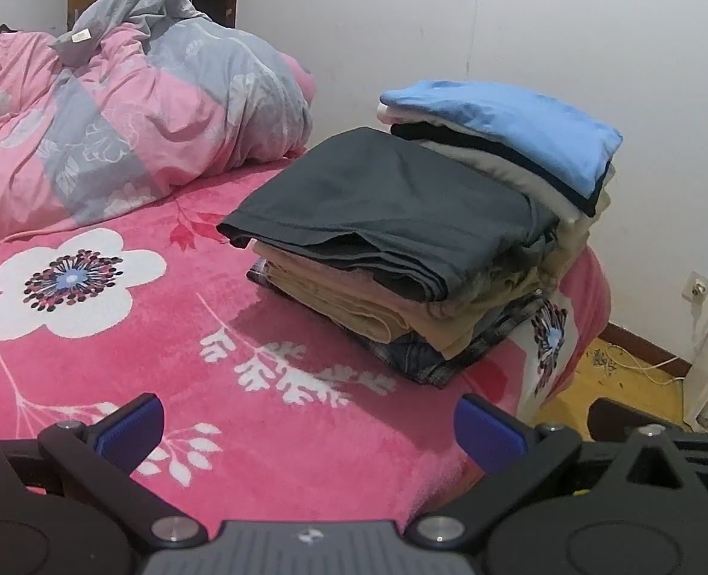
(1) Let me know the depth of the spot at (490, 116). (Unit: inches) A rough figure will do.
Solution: Somewhere near 19 in.
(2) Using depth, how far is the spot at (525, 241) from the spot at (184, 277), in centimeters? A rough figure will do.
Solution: Approximately 37 cm.
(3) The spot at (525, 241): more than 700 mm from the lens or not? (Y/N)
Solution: N
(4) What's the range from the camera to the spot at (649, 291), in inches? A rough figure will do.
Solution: Estimated at 54 in.
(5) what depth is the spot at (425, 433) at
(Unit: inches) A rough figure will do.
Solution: Somewhere near 13 in.
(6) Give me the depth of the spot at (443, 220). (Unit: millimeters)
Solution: Approximately 327 mm.
